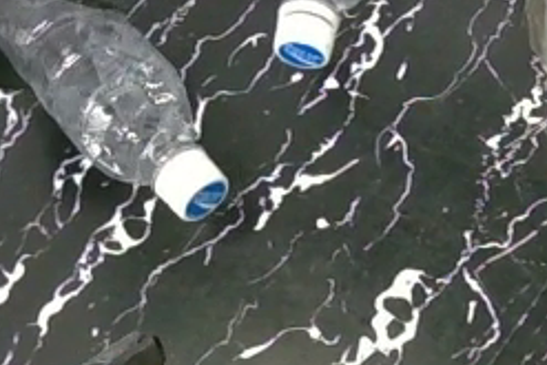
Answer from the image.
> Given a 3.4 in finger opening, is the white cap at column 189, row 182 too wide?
no
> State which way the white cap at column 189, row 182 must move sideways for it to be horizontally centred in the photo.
right
